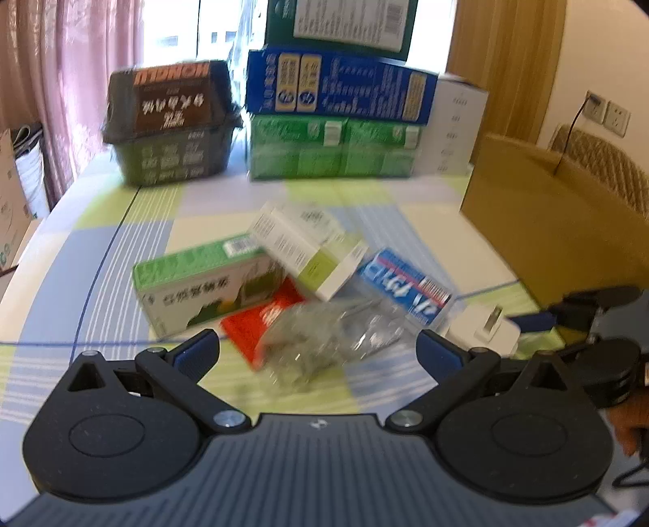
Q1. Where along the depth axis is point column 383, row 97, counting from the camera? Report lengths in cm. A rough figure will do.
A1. 37 cm

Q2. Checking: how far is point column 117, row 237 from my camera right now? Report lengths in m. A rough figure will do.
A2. 0.28 m

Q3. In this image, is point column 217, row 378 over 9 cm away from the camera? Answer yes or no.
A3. yes

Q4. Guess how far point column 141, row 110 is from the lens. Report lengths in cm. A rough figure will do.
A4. 29 cm

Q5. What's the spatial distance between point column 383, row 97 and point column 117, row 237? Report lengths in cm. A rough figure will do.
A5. 38 cm

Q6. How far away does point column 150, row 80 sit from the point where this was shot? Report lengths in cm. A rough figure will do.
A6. 27 cm

